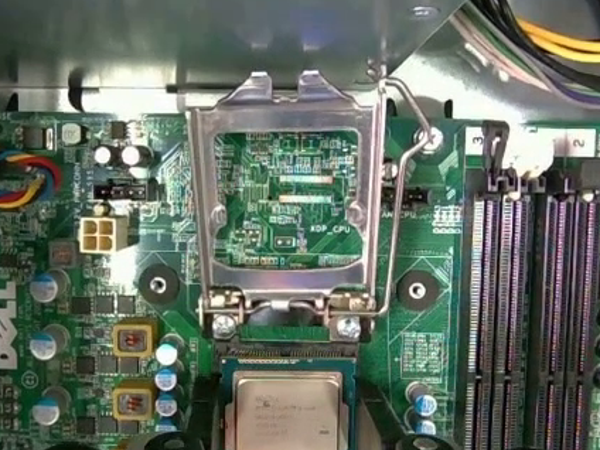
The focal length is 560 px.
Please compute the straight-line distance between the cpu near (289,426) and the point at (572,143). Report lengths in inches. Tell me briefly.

The point at (572,143) lies at a distance from the cpu near (289,426) of about 4.4 inches.

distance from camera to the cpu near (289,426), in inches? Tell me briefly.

The cpu near (289,426) lies at roughly 6.0 inches from the camera.

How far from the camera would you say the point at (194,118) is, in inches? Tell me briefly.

The distance from the camera to the point at (194,118) is 5.6 inches.

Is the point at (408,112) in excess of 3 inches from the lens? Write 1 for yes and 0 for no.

1

